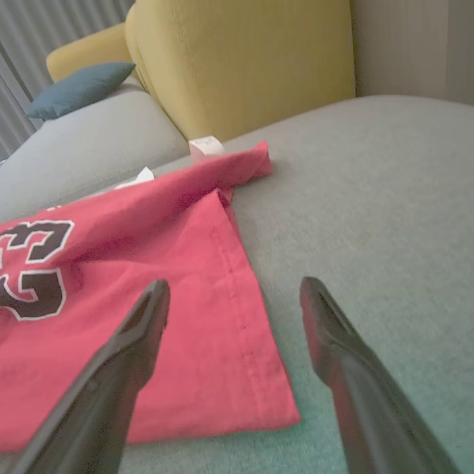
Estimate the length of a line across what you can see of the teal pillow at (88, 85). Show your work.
True size ≈ 60.5 cm
Edge pixels: (28, 110), (134, 66)
Size in pixels = √((134 − 28)² + (110 − 66)²) = 115 px
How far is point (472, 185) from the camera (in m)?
0.221
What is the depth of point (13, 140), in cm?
326.2
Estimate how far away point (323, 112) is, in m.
0.451
